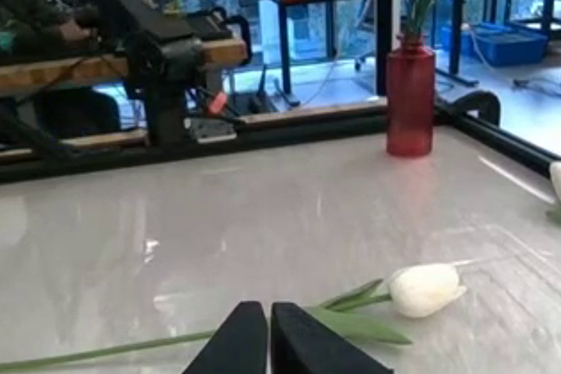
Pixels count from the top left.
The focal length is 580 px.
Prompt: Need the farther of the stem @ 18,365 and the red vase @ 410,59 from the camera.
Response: the red vase

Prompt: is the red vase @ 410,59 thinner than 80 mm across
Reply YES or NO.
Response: YES

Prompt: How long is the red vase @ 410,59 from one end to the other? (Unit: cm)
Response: approx. 13.6 cm

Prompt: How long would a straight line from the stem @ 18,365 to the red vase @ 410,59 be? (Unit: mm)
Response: approx. 500 mm

